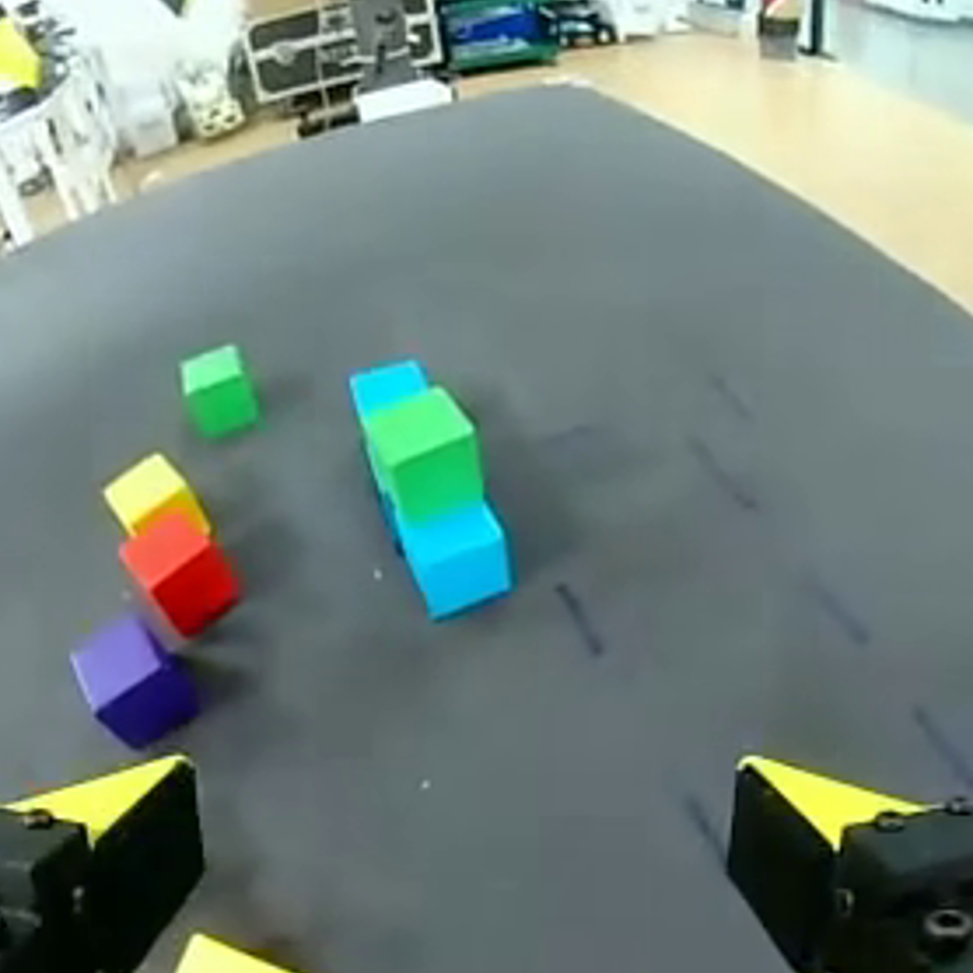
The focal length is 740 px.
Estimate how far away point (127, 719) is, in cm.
22.1
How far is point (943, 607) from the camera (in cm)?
23.4
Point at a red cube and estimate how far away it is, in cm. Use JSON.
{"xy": [169, 554], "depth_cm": 25.2}
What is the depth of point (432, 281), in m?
0.421
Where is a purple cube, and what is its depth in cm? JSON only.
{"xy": [138, 691], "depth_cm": 21.7}
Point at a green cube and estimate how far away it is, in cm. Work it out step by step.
Location: (425, 463)
Edges: (404, 399), (450, 513)
Size in the image = √((450 - 404)² + (513 - 399)²) = 123 px
Physical size ≈ 4.1 cm
Distance from the camera = focal length × physical size / size in the image = 740 × 4.1 / 123 = 24.7 cm
